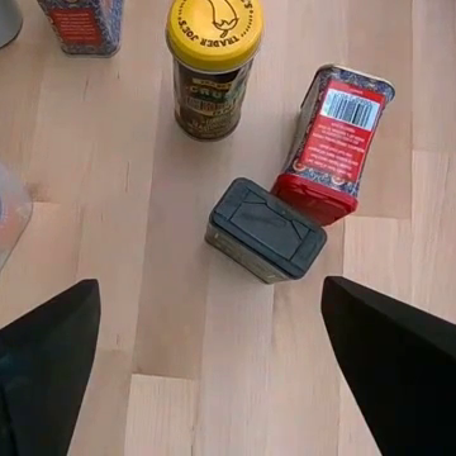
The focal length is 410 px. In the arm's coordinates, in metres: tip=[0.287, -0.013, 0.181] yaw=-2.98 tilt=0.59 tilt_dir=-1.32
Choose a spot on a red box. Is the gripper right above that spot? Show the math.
Red box: at (333, 139)
Going straight down, the gripper lands at: (201, 312)
Error right in the image ≈ 0.076 m
Error up in the image ≈ 0.095 m
Image right, in the arm's axes = (cos(yaw), sin(yaw)) = (cos(-2.98), sin(-2.98)) = (-0.987, -0.161)
Image up, in the arm's axes = (-sin(yaw), cos(yaw)) = (0.161, -0.987)
Move = error right × image right + error up × image up = 0.076 × (-0.987, -0.161) + 0.095 × (0.161, -0.987) = (-0.060, -0.106) m
New position = tip + move = (0.287, -0.013) + (-0.060, -0.106) = (0.227, -0.119) m
Distance to move = √((-0.060)² + (-0.106)²) = 0.122 m
Lined up (within 0.02 m)? 0.122 ≥ 0.02, so no
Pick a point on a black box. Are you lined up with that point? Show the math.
Black box: at (265, 231)
Going straight down, the gripper lands at: (201, 312)
Error right in the image ≈ 0.033 m
Error up in the image ≈ 0.040 m
Image right, in the arm's axes = (cos(yaw), sin(yaw)) = (cos(-2.98), sin(-2.98)) = (-0.987, -0.161)
Image up, in the arm's axes = (-sin(yaw), cos(yaw)) = (0.161, -0.987)
Move = error right × image right + error up × image up = 0.033 × (-0.987, -0.161) + 0.040 × (0.161, -0.987) = (-0.026, -0.045) m
New position = tip + move = (0.287, -0.013) + (-0.026, -0.045) = (0.261, -0.058) m
Distance to move = √((-0.026)² + (-0.045)²) = 0.052 m
Lined up (within 0.02 m)? 0.052 ≥ 0.02, so no
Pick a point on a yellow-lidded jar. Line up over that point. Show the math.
Yellow-lidded jar: at (213, 63)
Going straight down, the gripper lands at: (201, 312)
Error right in the image ≈ 0.006 m
Error up in the image ≈ 0.121 m
Image right, in the arm's axes = (cos(yaw), sin(yaw)) = (cos(-2.98), sin(-2.98)) = (-0.987, -0.161)
Image up, in the arm's axes = (-sin(yaw), cos(yaw)) = (0.161, -0.987)
Move = error right × image right + error up × image up = 0.006 × (-0.987, -0.161) + 0.121 × (0.161, -0.987) = (0.014, -0.120) m
New position = tip + move = (0.287, -0.013) + (0.014, -0.120) = (0.301, -0.133) m
Distance to move = √(0.014² + (-0.120)²) = 0.121 m
Lined up before moving (within 0.02 m)? 0.121 ≥ 0.02, so no
